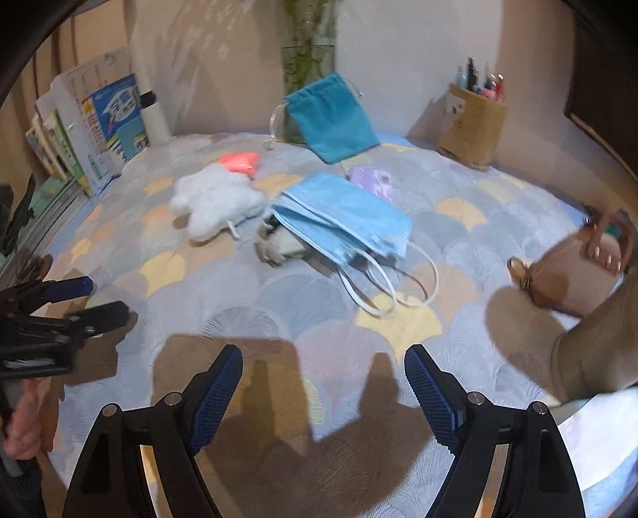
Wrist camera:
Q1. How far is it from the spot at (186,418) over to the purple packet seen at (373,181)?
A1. ~21.9 cm

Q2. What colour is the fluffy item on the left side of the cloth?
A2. The fluffy item is white.

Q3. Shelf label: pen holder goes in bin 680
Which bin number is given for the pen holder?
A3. Bin 680

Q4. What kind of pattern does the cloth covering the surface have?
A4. It has overlapping rounded scallop shapes, some with fine lines.

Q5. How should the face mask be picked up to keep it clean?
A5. By its ear loops

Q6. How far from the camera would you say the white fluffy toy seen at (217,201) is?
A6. ~18.4 cm

